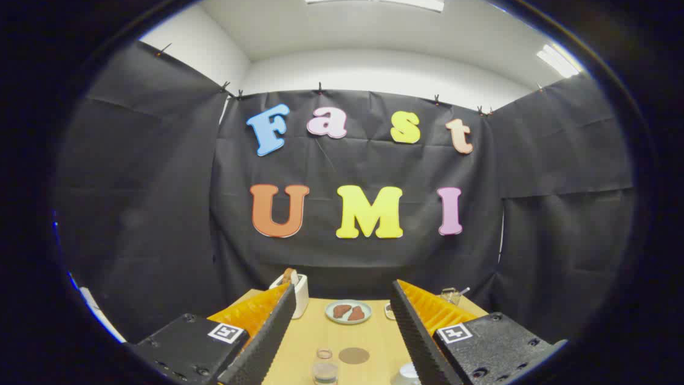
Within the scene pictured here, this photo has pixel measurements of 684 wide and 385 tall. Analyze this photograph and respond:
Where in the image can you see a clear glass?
(450,295)

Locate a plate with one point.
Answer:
[347, 312]

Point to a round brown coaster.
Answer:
(353, 356)

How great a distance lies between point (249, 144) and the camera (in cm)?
108.1

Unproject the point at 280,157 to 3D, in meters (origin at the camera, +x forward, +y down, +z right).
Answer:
(1.063, -0.226, -0.339)

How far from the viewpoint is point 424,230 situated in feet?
3.16

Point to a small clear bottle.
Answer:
(324,371)

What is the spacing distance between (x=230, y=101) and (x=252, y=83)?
30.9cm

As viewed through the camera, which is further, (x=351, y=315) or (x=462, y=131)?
(x=462, y=131)

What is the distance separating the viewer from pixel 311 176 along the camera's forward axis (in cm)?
103.9

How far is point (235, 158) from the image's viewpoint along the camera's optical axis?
40.58 inches

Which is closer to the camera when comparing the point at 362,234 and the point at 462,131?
the point at 362,234

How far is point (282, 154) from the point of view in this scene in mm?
1067

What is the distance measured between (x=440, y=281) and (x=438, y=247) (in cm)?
23.1

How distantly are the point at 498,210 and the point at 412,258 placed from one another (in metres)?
0.69

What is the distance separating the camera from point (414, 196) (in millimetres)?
1017

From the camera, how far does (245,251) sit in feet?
3.05

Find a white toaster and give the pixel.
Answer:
(298, 292)

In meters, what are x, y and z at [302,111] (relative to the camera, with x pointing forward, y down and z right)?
(1.133, -0.582, -0.246)

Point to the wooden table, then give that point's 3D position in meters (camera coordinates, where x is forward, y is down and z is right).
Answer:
(373, 338), at (0.486, 0.556, 0.107)

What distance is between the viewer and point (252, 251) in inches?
36.86

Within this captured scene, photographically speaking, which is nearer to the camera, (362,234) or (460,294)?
(460,294)

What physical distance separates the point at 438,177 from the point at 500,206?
0.51m
